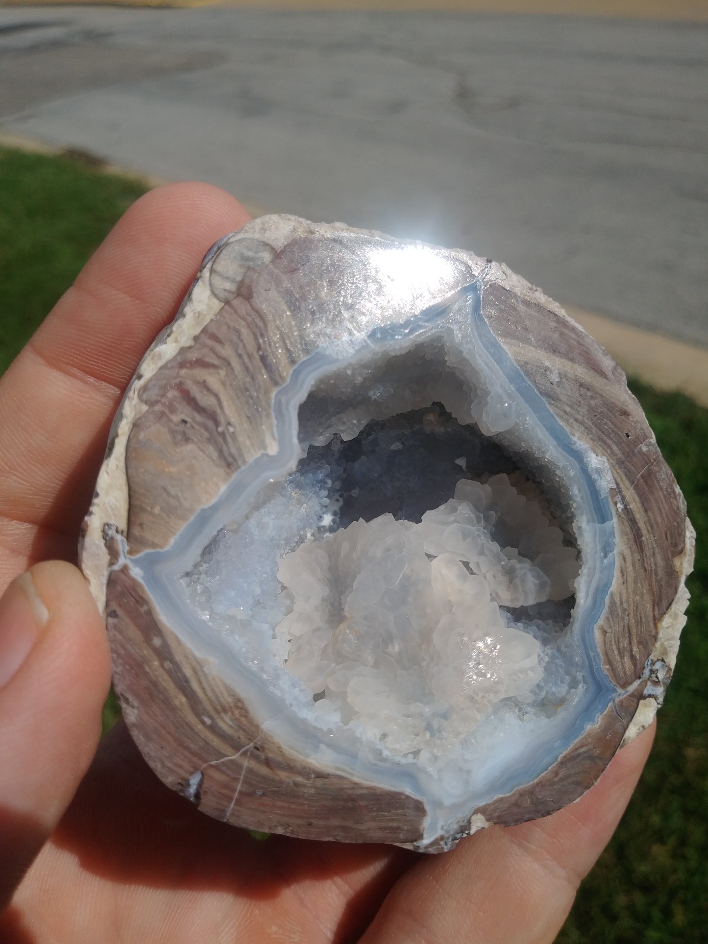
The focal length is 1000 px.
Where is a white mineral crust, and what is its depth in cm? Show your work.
Position in the image: (423, 614)
Endpoints: (304, 682), (562, 534)
Size in pixels = sqrt((562 - 304)^2 + (682 - 534)^2) = 297 px
Physical size: about 4.4 cm
Depth = focal length * physical size / size in pixels = 1000 * 4.4 / 297 = 14.8 cm
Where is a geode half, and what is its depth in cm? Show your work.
Position in the image: (383, 542)
Endpoints: (246, 226), (497, 820)
Size in pixels = sqrt((497 - 246)^2 + (820 - 226)^2) = 645 px
Physical size: about 9.2 cm
Depth = focal length * physical size / size in pixels = 1000 * 9.2 / 645 = 14.3 cm
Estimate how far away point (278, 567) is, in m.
0.15
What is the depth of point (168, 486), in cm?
13.4
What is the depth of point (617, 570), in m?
0.14
